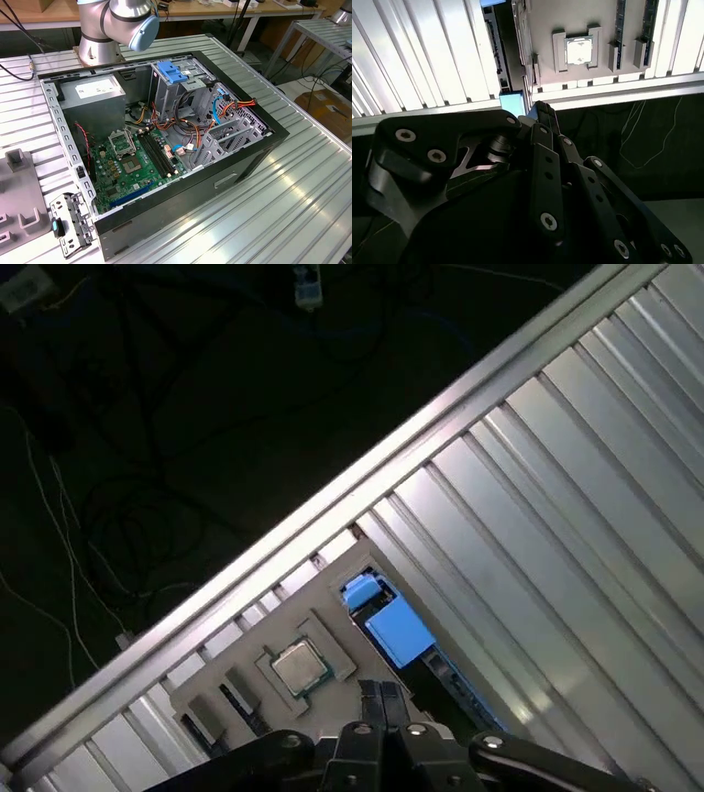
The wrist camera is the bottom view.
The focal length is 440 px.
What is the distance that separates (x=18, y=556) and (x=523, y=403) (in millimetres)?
1395

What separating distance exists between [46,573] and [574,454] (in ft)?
4.463

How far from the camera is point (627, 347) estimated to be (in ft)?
1.181

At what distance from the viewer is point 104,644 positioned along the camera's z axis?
1.195m

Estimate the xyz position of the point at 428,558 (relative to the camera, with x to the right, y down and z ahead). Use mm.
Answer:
(62, 20, 355)

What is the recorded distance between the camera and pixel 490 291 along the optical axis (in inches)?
48.23

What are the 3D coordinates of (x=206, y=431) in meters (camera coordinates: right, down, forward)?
(-0.402, -0.284, 1.205)

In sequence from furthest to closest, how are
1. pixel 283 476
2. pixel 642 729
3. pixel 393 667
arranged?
pixel 283 476 → pixel 642 729 → pixel 393 667

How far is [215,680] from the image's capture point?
345 mm

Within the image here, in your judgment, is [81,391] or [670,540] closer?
[670,540]

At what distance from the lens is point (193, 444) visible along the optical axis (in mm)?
1205

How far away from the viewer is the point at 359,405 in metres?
1.208

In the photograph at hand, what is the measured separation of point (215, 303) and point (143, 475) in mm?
519

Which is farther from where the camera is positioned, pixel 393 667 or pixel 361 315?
pixel 361 315

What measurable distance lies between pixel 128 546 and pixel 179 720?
102.0cm

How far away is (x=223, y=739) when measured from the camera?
0.341 metres

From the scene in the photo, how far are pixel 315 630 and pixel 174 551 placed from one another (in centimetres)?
97.8

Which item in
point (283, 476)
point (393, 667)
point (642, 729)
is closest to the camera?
point (393, 667)

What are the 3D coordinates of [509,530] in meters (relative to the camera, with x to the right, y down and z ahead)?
(0.128, -0.003, 0.355)

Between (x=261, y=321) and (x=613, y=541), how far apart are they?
3.774 ft

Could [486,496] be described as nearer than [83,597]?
Yes

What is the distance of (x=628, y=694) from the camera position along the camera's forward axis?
34.7 cm

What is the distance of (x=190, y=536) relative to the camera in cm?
119.8
